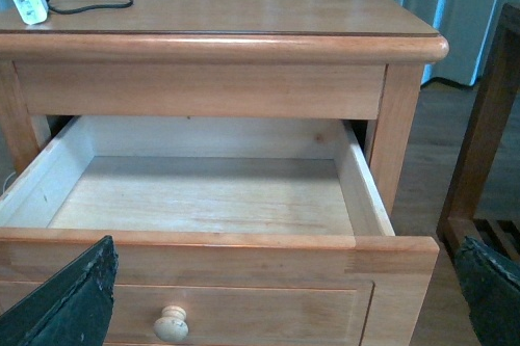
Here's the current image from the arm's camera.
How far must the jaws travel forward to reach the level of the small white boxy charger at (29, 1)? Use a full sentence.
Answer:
The fingertips would draw even with the small white boxy charger at (29, 1) after a forward move of 34.5 centimeters.
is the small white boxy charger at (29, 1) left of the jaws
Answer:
yes
